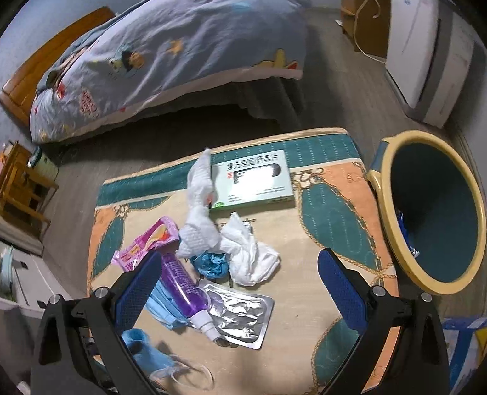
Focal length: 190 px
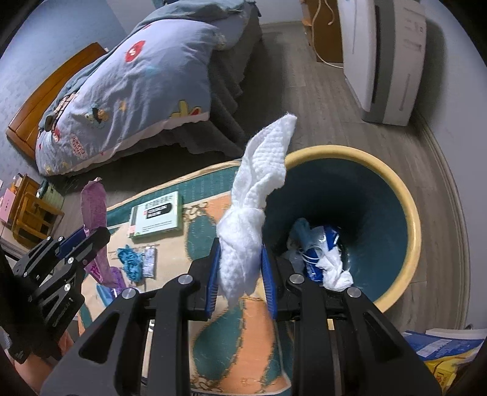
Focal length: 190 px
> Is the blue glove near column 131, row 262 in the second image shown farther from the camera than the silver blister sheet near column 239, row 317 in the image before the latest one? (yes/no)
yes
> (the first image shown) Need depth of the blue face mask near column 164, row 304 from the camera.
approximately 20 cm
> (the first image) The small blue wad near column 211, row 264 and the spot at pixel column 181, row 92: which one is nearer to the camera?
the small blue wad near column 211, row 264
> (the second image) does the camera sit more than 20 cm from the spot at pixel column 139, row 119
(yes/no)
yes
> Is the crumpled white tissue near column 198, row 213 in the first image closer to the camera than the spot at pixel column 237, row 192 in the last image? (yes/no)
no
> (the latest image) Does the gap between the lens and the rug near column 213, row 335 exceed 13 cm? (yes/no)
yes
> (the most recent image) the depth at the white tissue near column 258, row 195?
approximately 13 cm
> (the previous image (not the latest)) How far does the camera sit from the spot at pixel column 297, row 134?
approximately 29 cm
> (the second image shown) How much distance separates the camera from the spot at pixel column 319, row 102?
approximately 70 cm
